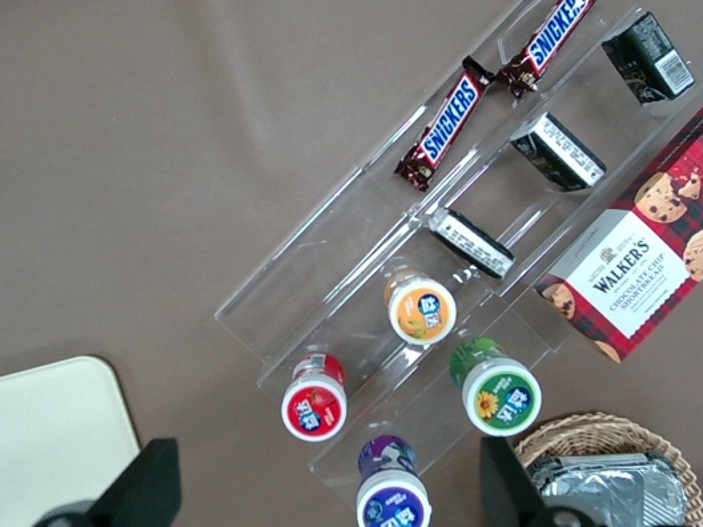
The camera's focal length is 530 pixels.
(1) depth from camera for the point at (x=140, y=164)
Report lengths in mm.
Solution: roughly 567 mm
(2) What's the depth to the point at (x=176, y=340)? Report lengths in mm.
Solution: roughly 591 mm
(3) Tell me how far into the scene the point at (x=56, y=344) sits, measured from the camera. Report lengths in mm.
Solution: roughly 589 mm
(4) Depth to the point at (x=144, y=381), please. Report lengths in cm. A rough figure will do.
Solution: roughly 60 cm
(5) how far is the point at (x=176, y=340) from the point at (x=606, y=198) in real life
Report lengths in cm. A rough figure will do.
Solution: roughly 50 cm
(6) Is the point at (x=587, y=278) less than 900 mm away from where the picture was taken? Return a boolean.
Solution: true
